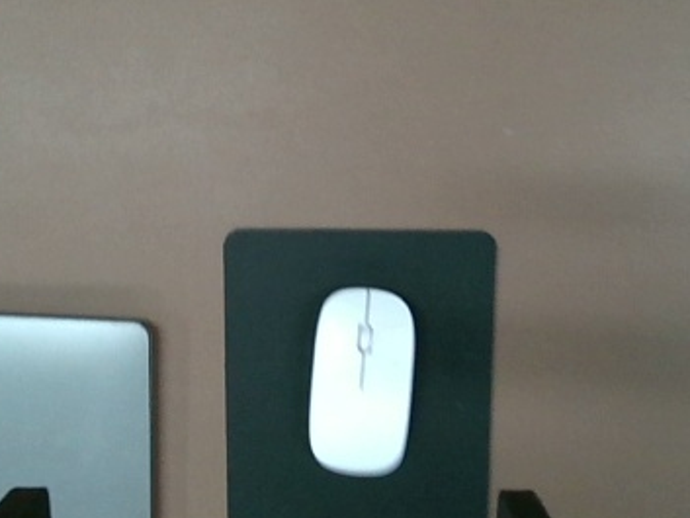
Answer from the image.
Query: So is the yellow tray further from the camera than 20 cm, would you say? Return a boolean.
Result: Yellow tray not found
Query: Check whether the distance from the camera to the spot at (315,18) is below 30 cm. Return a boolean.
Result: False
